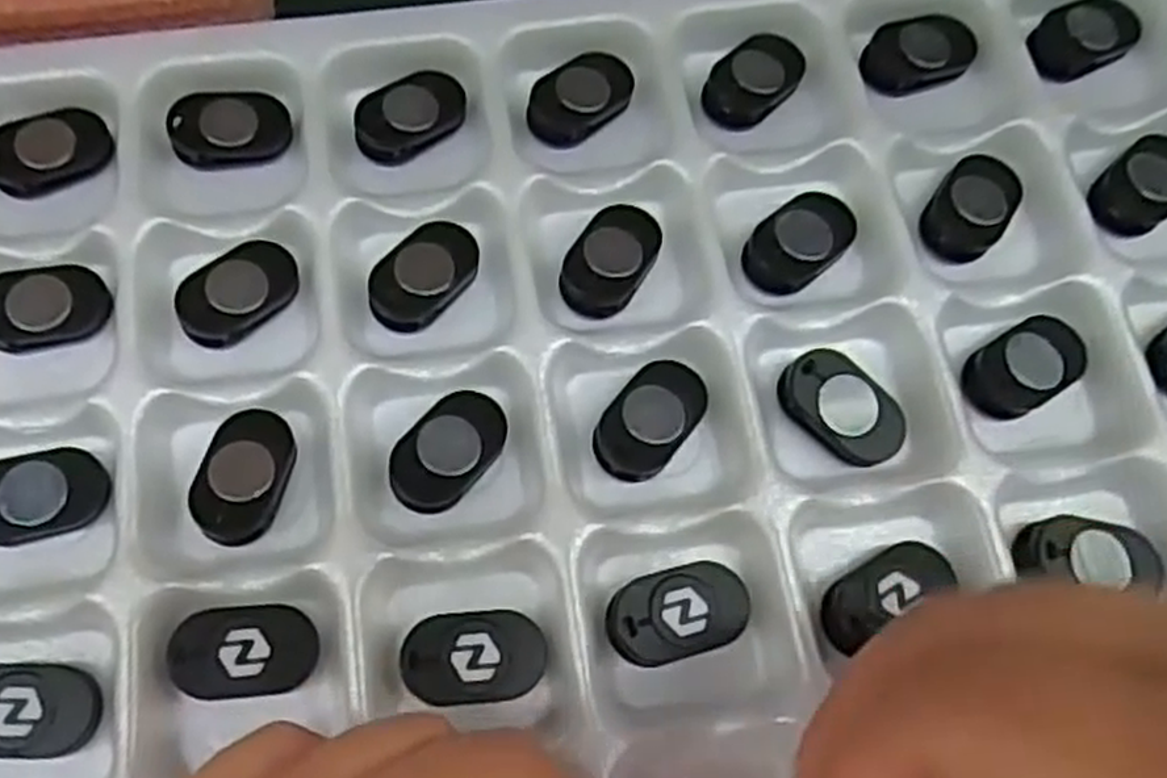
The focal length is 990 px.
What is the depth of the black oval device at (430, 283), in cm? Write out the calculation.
Opposite edges: (377, 321), (468, 231)
Physical span ~ 3.0 cm
Span in pixels = sqrt((468 - 377)**2 + (321 - 231)**2) = 128 px
Distance from the camera = focal length * physical span / span in pixels = 990 * 3.0 / 128 = 23.2 cm
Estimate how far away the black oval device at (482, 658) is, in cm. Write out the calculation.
Opposite edges: (399, 664), (547, 651)
Physical span ~ 3.0 cm
Span in pixels = sqrt((547 - 399)**2 + (664 - 651)**2) = 149 px
Distance from the camera = focal length * physical span / span in pixels = 990 * 3.0 / 149 = 19.9 cm
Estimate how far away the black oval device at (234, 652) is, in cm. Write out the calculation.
Opposite edges: (166, 659), (319, 645)
Physical span ~ 3.1 cm
Span in pixels = sqrt((319 - 166)**2 + (659 - 645)**2) = 154 px
Distance from the camera = focal length * physical span / span in pixels = 990 * 3.1 / 154 = 19.9 cm
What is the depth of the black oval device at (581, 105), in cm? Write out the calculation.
Opposite edges: (530, 130), (629, 68)
Physical span ~ 2.9 cm
Span in pixels = sqrt((629 - 530)**2 + (130 - 68)**2) = 117 px
Distance from the camera = focal length * physical span / span in pixels = 990 * 2.9 / 117 = 24.5 cm
